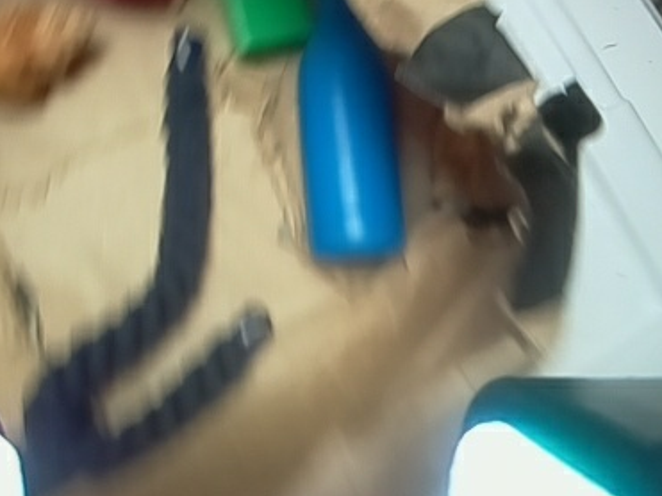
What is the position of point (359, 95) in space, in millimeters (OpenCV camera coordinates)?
(10, -53, 206)

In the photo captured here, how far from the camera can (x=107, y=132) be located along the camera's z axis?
0.706ft

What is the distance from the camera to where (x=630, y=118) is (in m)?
0.251

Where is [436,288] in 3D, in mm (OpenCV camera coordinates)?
(36, 14, 210)

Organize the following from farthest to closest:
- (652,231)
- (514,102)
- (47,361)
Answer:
(652,231)
(47,361)
(514,102)

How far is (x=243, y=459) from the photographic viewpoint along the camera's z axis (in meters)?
0.210

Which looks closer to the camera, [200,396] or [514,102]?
[514,102]

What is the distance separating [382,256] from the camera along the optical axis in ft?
0.667

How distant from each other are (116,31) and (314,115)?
0.290ft

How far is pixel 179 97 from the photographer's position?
21.6 cm

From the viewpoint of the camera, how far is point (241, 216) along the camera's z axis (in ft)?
0.720

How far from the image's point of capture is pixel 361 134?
0.204m

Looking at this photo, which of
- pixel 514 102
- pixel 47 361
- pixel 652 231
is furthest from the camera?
pixel 652 231

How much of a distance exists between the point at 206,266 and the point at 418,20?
117 mm

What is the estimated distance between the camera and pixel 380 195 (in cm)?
20.1

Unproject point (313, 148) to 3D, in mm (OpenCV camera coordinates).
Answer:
(-6, -34, 206)

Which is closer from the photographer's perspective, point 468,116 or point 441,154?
point 468,116

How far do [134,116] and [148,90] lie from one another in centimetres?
1.2

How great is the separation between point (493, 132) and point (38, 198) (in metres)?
0.164

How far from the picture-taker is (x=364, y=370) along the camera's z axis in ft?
0.711

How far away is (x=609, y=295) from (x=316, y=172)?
0.123m

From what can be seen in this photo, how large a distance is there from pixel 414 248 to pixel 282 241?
4.7 centimetres
